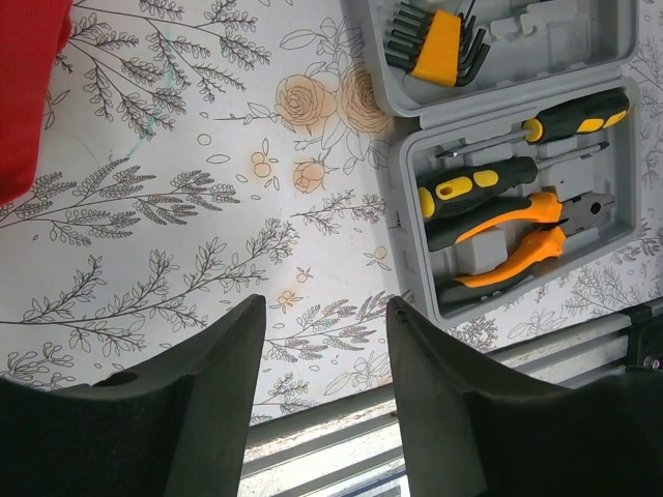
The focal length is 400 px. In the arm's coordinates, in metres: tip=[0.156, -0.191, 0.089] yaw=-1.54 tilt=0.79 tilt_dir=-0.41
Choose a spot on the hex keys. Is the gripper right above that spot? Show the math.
Hex keys: at (435, 48)
Where the gripper would land: (268, 263)
Error right in the picture: about 0.092 m
Error up in the picture: about 0.117 m
Picture right, in the arm's axes = (cos(yaw), sin(yaw)) = (cos(-1.54), sin(-1.54)) = (0.031, -1.000)
Picture up, in the arm's axes = (-sin(yaw), cos(yaw)) = (1.000, 0.031)
Move = error right * picture right + error up * picture up = 0.092 * (0.031, -1.000) + 0.117 * (1.000, 0.031) = (0.120, -0.088) m
Goal = tip + move = (0.156, -0.191) + (0.120, -0.088) = (0.276, -0.279) m
Length of the move = sqrt(0.120^2 + (-0.088)^2) = 0.149 m
Lined up (within 0.02 m)? 0.149 >= 0.02, so no
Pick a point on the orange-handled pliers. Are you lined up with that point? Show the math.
Orange-handled pliers: at (539, 212)
Where the gripper would land: (268, 263)
Error right in the picture: about 0.171 m
Error up in the picture: about 0.026 m
Picture right, in the arm's axes = (cos(yaw), sin(yaw)) = (cos(-1.54), sin(-1.54)) = (0.031, -1.000)
Picture up, in the arm's axes = (-sin(yaw), cos(yaw)) = (1.000, 0.031)
Move = error right * picture right + error up * picture up = 0.171 * (0.031, -1.000) + 0.026 * (1.000, 0.031) = (0.031, -0.170) m
Goal = tip + move = (0.156, -0.191) + (0.031, -0.170) = (0.187, -0.361) m
Length of the move = sqrt(0.031^2 + (-0.170)^2) = 0.173 m
Lined up (within 0.02 m)? 0.173 >= 0.02, so no
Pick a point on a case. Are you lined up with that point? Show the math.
Case: at (591, 52)
Where the gripper would land: (268, 263)
Error right in the picture: about 0.228 m
Error up in the picture: about 0.135 m
Picture right, in the arm's axes = (cos(yaw), sin(yaw)) = (cos(-1.54), sin(-1.54)) = (0.031, -1.000)
Picture up, in the arm's axes = (-sin(yaw), cos(yaw)) = (1.000, 0.031)
Move = error right * picture right + error up * picture up = 0.228 * (0.031, -1.000) + 0.135 * (1.000, 0.031) = (0.142, -0.224) m
Goal = tip + move = (0.156, -0.191) + (0.142, -0.224) = (0.298, -0.415) m
Length of the move = sqrt(0.142^2 + (-0.224)^2) = 0.265 m
Lined up (within 0.02 m)? 0.265 >= 0.02, so no
